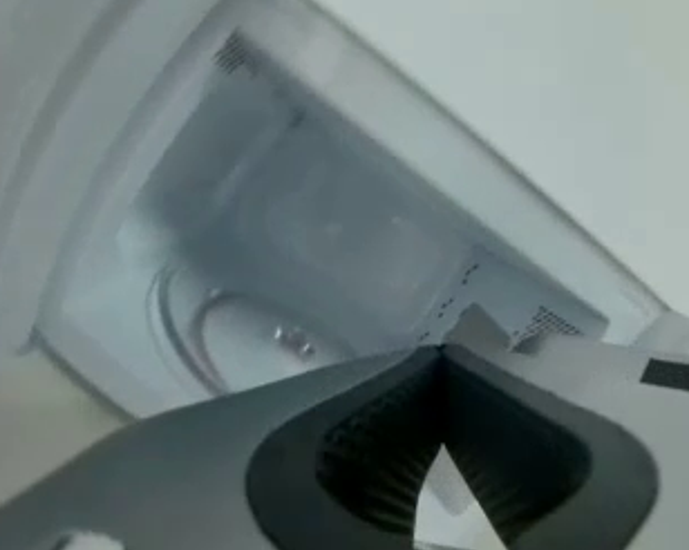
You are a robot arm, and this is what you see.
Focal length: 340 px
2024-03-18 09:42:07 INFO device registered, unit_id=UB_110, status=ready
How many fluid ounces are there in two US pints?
32 fluid ounces
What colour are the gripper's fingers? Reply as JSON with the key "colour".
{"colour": "dark grey"}
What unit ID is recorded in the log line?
The unit ID in the log line is UB_110.
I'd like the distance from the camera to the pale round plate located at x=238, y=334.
About 311 millimeters from the camera.
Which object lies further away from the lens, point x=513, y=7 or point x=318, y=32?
Point x=513, y=7 is deeper.
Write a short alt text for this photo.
A robot gripper reaches toward the open, empty-looking interior of a white microwave.
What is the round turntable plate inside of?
An open microwave
